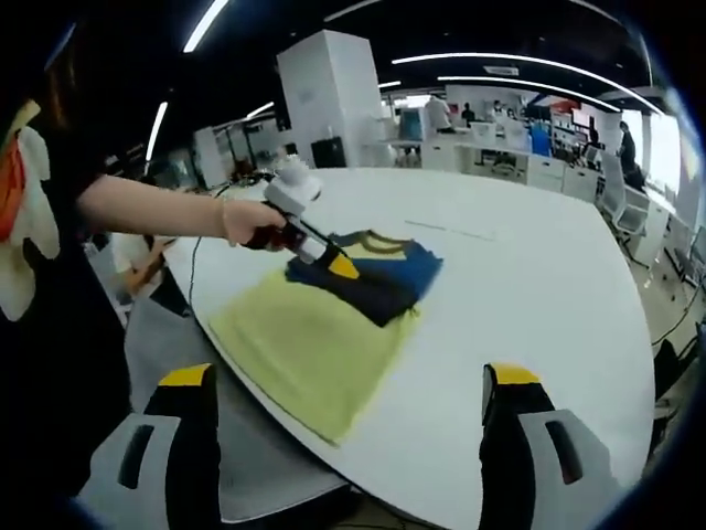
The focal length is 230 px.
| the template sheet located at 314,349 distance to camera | 0.35 m |
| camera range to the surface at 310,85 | 2.47 m |
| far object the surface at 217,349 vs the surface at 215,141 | The surface at 215,141 |
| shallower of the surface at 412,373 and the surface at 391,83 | The surface at 412,373 |
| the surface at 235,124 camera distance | 4.85 m |
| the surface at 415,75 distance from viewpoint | 4.47 m |
